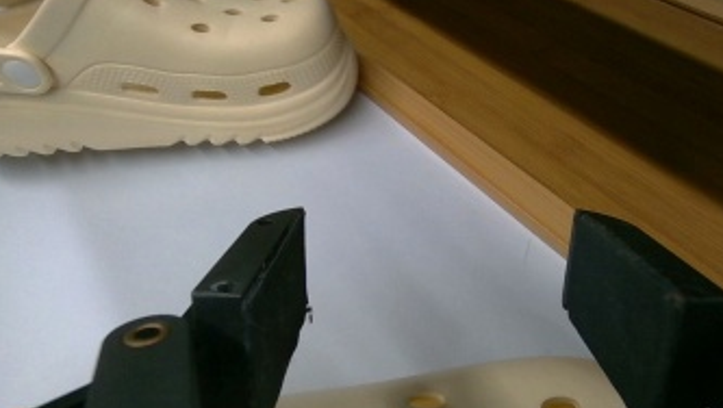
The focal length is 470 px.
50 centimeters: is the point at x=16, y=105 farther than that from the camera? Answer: Nope
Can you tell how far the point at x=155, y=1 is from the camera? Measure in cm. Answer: About 25.8 centimeters
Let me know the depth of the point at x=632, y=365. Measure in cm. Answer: About 7.6 centimeters
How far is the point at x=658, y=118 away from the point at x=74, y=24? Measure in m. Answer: About 0.313 meters
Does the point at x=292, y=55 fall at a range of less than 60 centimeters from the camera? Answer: Yep
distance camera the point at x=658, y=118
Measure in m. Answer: About 0.255 meters
